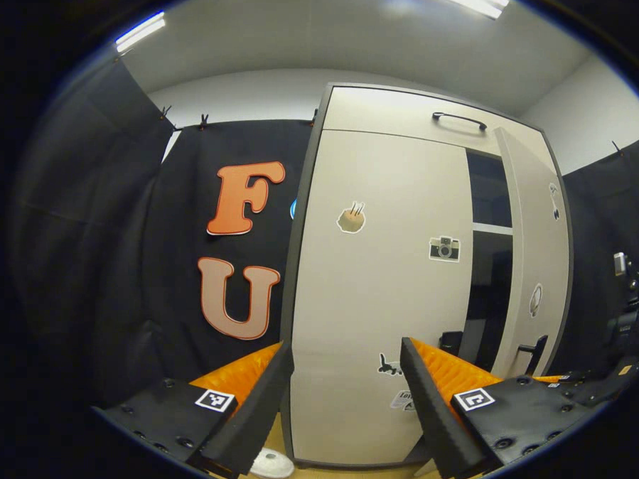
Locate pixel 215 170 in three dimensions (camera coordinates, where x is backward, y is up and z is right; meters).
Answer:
(-0.827, 0.319, -0.437)

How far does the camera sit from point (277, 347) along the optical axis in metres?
0.14

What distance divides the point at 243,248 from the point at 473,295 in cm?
74.8

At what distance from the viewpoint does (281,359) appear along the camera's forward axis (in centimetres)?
12.4

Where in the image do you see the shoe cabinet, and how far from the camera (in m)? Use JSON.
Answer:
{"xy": [387, 115], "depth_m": 0.354}

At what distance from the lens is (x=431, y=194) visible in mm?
310

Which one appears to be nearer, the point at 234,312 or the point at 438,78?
the point at 234,312

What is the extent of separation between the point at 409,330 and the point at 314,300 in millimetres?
141

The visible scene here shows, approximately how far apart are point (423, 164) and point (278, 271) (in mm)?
556

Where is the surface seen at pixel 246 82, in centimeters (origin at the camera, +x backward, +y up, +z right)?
(-147.7, 155.8, -70.2)

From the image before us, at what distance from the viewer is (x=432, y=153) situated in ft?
1.06

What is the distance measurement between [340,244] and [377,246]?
5.1 cm

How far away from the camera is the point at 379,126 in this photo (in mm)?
349

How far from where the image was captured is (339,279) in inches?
11.92

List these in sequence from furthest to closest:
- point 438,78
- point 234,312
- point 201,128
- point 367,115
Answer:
1. point 438,78
2. point 201,128
3. point 234,312
4. point 367,115

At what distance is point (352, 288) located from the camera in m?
0.30

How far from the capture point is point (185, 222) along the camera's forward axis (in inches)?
30.61

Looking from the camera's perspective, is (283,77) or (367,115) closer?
(367,115)
